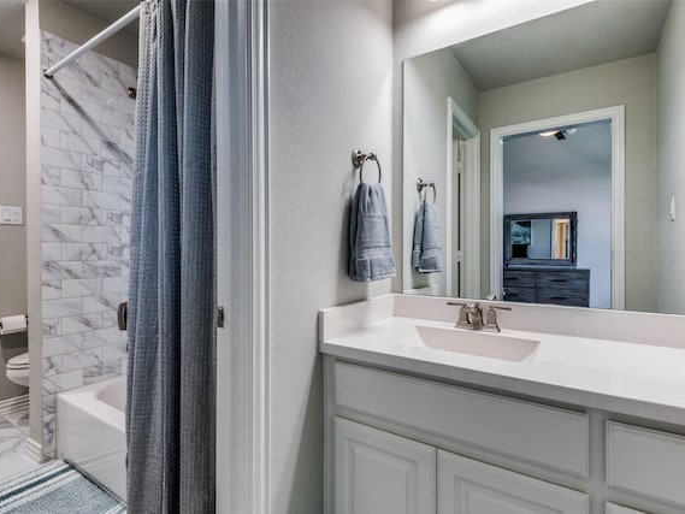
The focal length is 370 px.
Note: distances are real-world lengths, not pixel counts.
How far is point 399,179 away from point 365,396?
37.7 inches

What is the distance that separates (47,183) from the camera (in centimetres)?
190

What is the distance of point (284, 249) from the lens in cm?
110

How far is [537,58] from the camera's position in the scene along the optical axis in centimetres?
138

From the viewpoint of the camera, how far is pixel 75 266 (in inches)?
80.2

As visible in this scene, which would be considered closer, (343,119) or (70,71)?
(343,119)

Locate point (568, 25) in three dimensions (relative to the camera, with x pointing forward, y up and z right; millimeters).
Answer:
(1306, 822, 805)

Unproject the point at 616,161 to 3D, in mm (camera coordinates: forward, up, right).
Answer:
(1240, 322, 929)

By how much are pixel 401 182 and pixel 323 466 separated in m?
1.16

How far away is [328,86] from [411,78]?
56 cm

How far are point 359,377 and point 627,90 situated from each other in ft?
4.23

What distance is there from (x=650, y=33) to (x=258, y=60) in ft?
4.09

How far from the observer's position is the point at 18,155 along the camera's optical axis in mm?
2556

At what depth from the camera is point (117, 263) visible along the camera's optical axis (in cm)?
226

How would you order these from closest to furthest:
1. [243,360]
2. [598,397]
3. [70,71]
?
[598,397] < [243,360] < [70,71]

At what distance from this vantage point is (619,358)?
40.3 inches

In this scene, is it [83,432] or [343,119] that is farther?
[83,432]

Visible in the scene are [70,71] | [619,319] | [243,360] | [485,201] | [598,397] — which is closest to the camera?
[598,397]

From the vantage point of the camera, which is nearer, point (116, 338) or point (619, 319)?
point (619, 319)

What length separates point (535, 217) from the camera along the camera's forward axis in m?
1.40

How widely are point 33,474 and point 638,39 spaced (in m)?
3.06

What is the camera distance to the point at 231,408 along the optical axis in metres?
1.01

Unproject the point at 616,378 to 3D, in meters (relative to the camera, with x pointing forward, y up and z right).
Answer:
(0.85, -0.28, 0.64)
